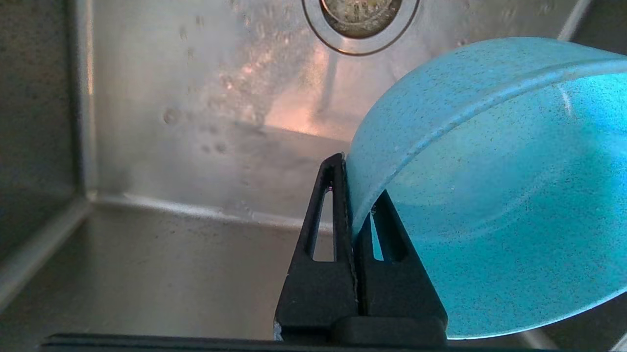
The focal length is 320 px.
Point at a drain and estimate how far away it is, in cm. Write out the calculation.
Position in the image: (358, 26)
Opposite edges: (311, 27), (406, 27)
Apparent size = 406 - 311 = 95 px
True size: about 9.7 cm
Distance = focal length * true size / apparent size = 320 * 9.7 / 95 = 32.7 cm
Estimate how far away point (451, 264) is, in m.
0.184
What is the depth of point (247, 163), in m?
0.358
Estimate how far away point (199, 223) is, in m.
0.358
